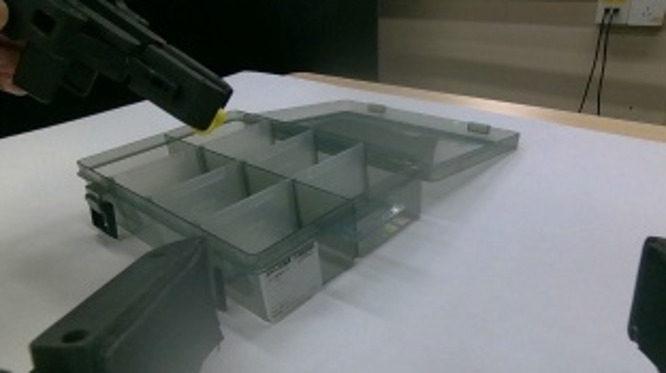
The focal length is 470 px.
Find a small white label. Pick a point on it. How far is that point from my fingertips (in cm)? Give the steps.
Where the fingertips would meet: at (416, 252), depth ≈ 11.2 cm
Small white label: at (293, 278), depth ≈ 22.1 cm
Ahead = object depth - fingertip depth = 22.1 - 11.2 = 10.9 cm
Right of the fingertips ≈ -5.0 cm
Down from the fingertips ≈ 1.9 cm
Straight-line distance = √(ahead² + right² + down²) = √(10.9² + (-5.0)² + 1.9²) = 12.1 cm
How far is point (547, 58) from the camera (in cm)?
144.1
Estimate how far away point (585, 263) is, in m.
0.250
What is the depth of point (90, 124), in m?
0.528
